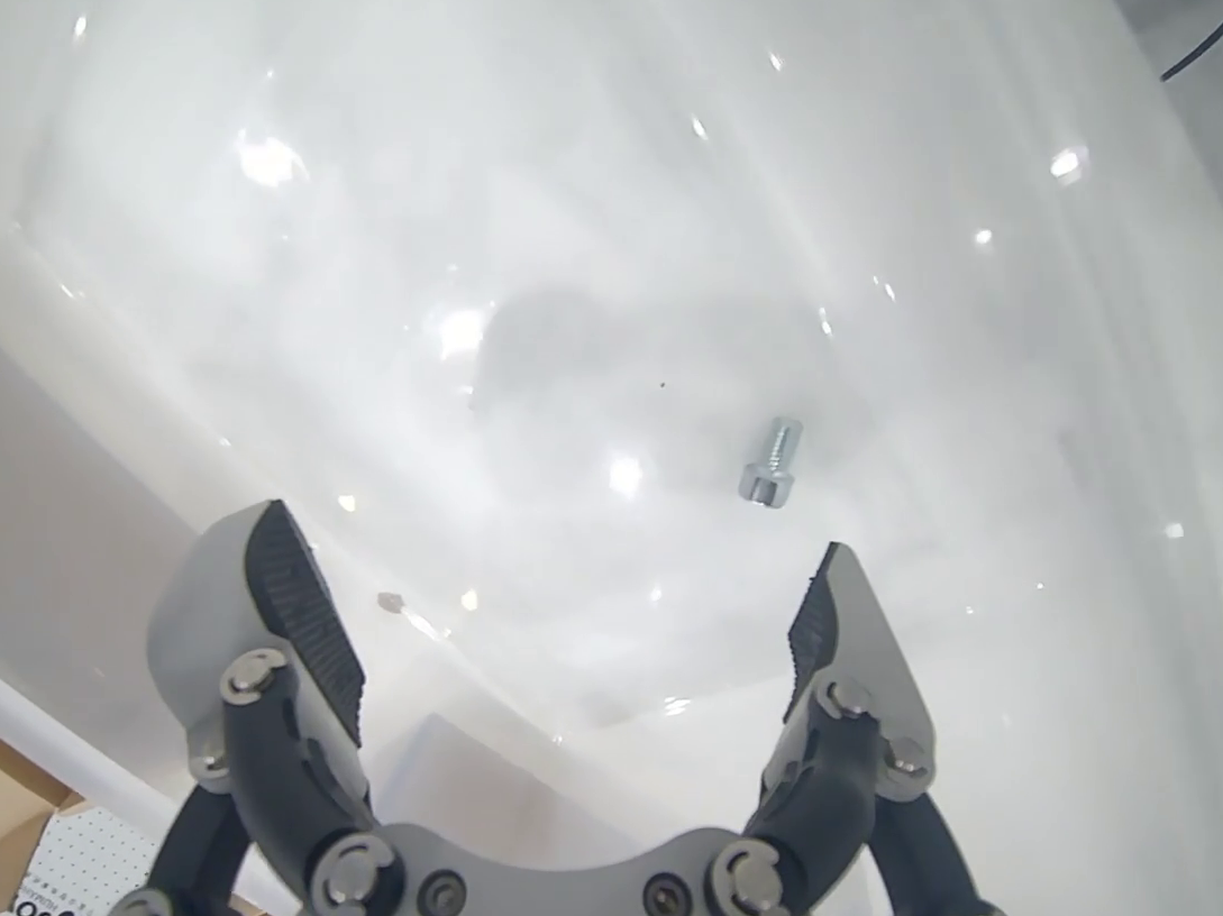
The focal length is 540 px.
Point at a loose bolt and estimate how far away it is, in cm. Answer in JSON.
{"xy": [768, 463], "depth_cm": 14.2}
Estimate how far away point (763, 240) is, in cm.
11.3
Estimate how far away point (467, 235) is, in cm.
12.9
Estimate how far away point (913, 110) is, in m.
0.093
